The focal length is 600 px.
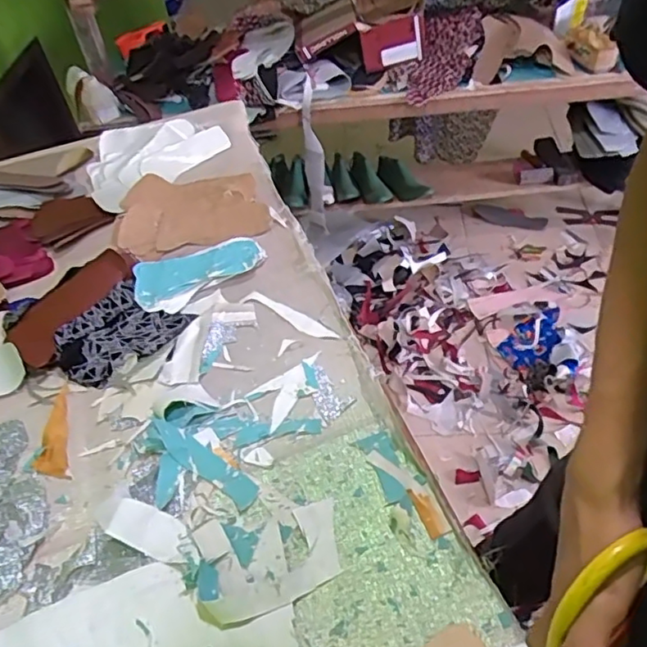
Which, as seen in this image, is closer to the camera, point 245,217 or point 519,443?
point 245,217

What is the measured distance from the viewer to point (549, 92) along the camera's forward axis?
134.6 cm

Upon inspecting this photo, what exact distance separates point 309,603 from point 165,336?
36.6cm

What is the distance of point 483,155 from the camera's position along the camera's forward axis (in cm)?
204.9

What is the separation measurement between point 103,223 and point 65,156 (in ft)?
0.649

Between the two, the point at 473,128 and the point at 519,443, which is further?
the point at 473,128

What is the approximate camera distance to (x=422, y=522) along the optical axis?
0.569 metres

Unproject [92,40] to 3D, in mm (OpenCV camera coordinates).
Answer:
(-525, -642, 1362)

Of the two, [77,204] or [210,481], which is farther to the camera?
[77,204]

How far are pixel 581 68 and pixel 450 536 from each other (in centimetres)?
120.1

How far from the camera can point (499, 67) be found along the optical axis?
137.0 cm

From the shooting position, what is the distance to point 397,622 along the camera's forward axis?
513 mm

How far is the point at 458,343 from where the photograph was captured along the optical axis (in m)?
1.670

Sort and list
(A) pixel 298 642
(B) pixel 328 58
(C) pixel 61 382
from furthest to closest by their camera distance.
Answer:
(B) pixel 328 58 > (C) pixel 61 382 > (A) pixel 298 642

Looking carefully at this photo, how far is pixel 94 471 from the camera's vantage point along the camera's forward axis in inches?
24.95

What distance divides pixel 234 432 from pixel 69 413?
7.74 inches

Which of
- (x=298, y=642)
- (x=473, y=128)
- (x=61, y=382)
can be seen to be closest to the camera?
(x=298, y=642)

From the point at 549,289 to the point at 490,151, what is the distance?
1.796 ft

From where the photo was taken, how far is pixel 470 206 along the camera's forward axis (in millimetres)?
2095

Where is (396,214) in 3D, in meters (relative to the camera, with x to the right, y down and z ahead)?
(0.246, -0.365, 2.017)

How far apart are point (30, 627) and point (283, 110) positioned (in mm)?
1118

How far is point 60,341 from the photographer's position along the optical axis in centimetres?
72.0

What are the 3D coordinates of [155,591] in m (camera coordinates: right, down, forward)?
(-0.151, 0.241, 0.540)
